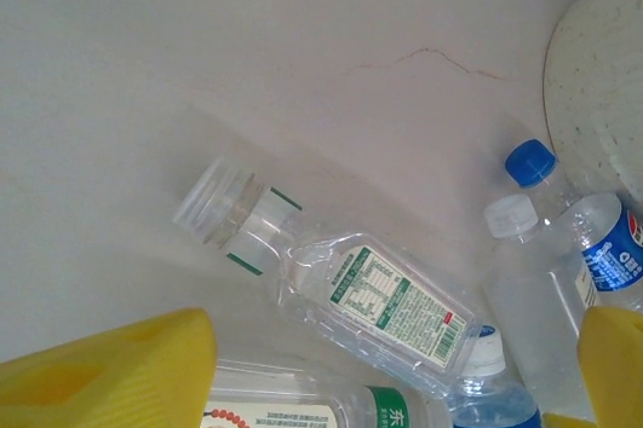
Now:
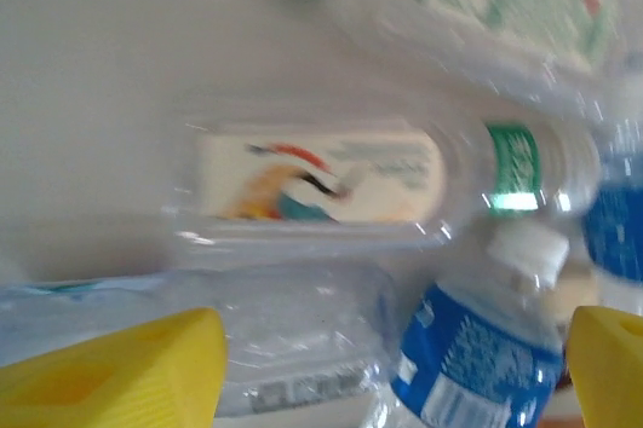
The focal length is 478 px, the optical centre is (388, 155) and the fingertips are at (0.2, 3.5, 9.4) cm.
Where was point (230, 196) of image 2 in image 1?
out of view
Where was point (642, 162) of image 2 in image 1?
[485, 410]
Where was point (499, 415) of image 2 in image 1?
out of view
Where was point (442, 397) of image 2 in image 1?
out of view
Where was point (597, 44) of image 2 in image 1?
[451, 350]
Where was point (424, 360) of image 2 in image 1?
out of view
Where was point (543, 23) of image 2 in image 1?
[416, 331]
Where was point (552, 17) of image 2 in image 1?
[423, 328]
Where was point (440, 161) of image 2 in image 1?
[334, 427]
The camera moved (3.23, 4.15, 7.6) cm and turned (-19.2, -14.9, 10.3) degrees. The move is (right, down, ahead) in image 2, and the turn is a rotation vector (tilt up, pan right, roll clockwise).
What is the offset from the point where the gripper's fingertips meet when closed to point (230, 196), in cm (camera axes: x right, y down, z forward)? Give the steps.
Same point in image 1: out of view, so can't triangulate
Estimated depth: about 14.5 cm
Right of the camera = (x - centre x) * depth / focal length = (230 - 388) * 14.5 / 478 = -4.8 cm
Down from the camera = (y - centre y) * depth / focal length = (196 - 155) * 14.5 / 478 = 1.2 cm
From the fingertips = (right, down, depth) - fingertips = (-4.8, 1.2, 14.5) - (0.2, 3.5, 9.4) = (-5.0, -2.3, 5.1) cm
Would the fingertips close on that exact spot? no
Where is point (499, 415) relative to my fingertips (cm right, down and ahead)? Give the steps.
Same point in image 1: out of view, so can't triangulate
Estimated depth: about 17.1 cm
Right of the camera = (x - centre x) * depth / focal length = (499 - 388) * 17.1 / 478 = 4.0 cm
Down from the camera = (y - centre y) * depth / focal length = (415 - 155) * 17.1 / 478 = 9.3 cm
From the fingertips = (right, down, depth) - fingertips = (4.0, 9.3, 17.1) - (0.2, 3.5, 9.4) = (3.8, 5.8, 7.7) cm
Would the fingertips close on that exact spot? no
